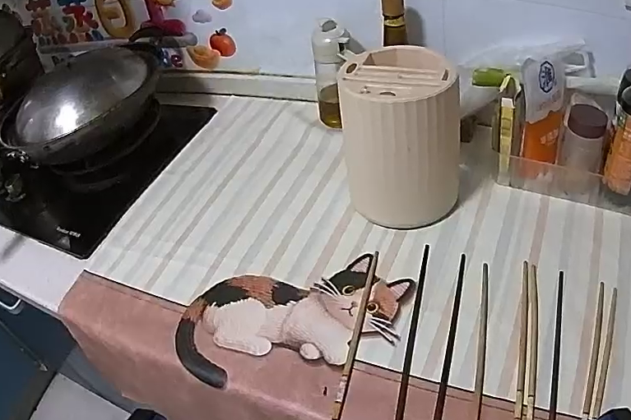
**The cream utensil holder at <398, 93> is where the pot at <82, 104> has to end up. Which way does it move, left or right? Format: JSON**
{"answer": "right"}

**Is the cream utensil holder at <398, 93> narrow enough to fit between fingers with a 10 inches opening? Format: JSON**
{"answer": true}

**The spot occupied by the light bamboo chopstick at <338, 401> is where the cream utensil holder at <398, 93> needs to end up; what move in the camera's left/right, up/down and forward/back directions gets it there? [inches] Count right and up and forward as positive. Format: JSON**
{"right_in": -2.6, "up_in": -13.5, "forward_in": -0.8}

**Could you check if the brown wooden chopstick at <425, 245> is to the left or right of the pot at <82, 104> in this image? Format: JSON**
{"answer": "right"}

